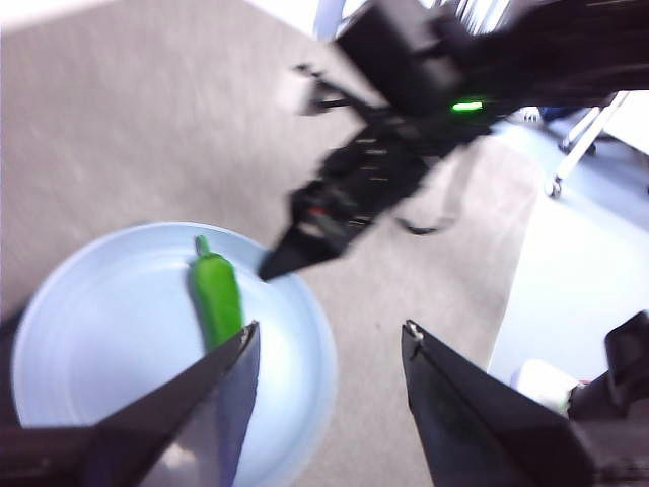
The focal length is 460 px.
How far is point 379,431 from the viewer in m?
0.43

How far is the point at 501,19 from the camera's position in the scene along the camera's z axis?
26.1 centimetres

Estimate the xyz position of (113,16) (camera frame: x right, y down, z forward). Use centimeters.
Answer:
(-34.9, -36.2, 73.6)

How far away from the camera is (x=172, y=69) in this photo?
693mm

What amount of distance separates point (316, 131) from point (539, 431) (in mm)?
667

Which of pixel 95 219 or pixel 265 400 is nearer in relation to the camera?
pixel 265 400

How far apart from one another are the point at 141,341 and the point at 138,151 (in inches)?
12.99

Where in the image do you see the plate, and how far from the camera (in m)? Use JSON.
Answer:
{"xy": [92, 336], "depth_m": 0.297}

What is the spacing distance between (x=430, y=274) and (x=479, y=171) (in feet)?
0.87

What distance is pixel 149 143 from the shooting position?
0.58m

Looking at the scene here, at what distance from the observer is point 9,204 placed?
470mm

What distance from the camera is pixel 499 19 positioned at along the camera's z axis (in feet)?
0.86

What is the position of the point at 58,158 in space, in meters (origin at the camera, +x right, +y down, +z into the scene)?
(-0.310, -0.097, 0.524)

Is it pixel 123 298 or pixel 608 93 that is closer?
pixel 608 93

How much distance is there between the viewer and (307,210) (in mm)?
314

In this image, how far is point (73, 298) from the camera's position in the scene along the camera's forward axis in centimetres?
29.9

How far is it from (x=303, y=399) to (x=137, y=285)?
6.20 inches
